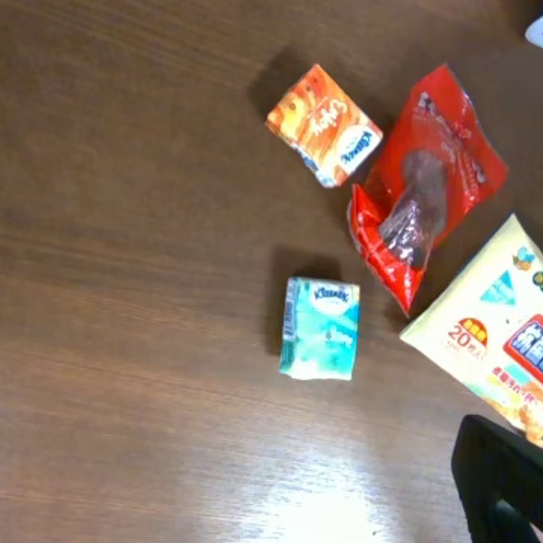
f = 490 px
Prompt: What depth would a depth sensor at the camera report for the orange packet at x=317, y=121? No need to be exact.
Response: About 35 cm.

Prompt: How much distance lies between the orange packet at x=317, y=121 and the red bag at x=438, y=172, point to point? No need to be exact.
Response: Just about 10 cm.

Prompt: More than 3 cm wide: is that true of the orange packet at x=317, y=121? Answer yes or no.
Response: Yes.

Prompt: The orange packet at x=317, y=121 — how long is it? No need to be exact.
Response: I'd put the orange packet at x=317, y=121 at 7 cm.

